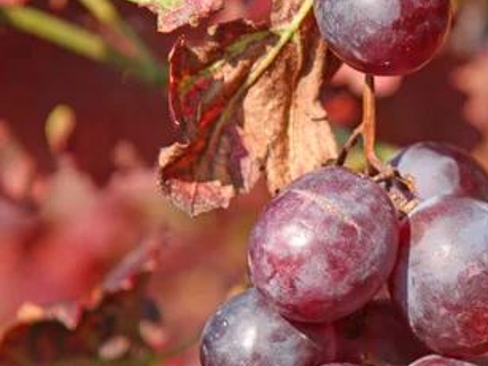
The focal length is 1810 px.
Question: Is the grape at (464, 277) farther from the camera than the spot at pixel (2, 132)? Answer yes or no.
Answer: no

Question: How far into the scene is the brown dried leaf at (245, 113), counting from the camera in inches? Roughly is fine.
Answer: about 11 inches

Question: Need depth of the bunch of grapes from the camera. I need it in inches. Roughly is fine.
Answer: about 10 inches

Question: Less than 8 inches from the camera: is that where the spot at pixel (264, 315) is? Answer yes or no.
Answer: no

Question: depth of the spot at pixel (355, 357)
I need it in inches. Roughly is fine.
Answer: about 11 inches

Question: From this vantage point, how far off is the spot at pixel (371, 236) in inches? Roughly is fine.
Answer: about 10 inches

